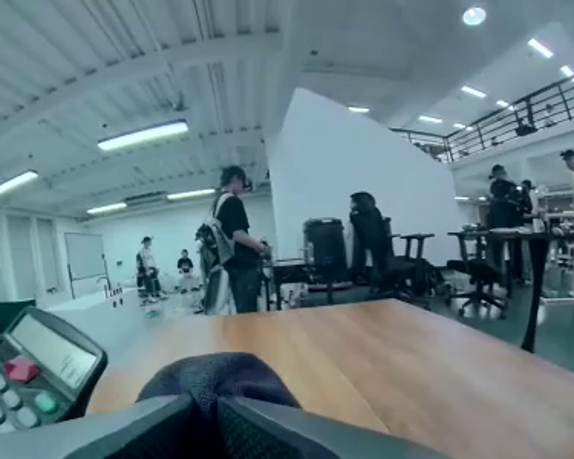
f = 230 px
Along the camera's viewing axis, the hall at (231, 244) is 1.83 meters out.
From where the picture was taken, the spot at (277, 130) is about 3.44 meters away.
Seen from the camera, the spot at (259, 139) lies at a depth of 3.85 meters.
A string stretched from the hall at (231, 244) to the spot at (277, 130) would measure 2.25 meters.
